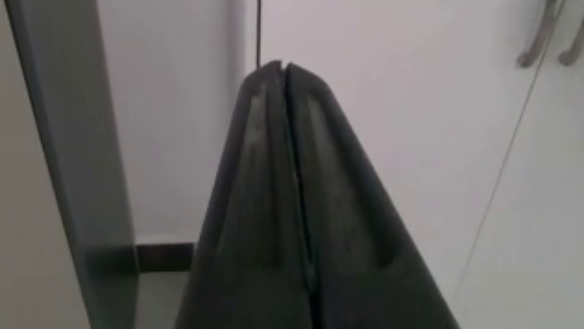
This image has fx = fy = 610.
### Tell me the distance between the camera and point (80, 196).
The camera is 22.7 inches from point (80, 196).

### Tell me the distance from the viewpoint to point (503, 294).
I'd estimate 28.7 inches.

### Looking at this photo, what's the depth of point (91, 76)?
Roughly 25.4 inches.

### For this image, is the camera closer to point (122, 206) or not, when compared with point (505, 43)? (Y/N)
N

